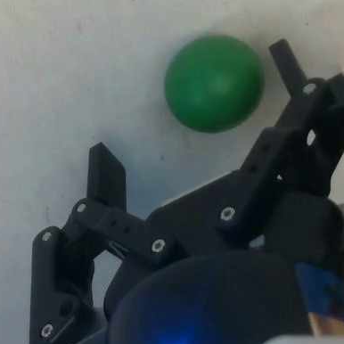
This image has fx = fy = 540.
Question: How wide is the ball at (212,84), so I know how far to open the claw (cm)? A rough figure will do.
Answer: 4

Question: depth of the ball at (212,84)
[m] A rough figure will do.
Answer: 0.22

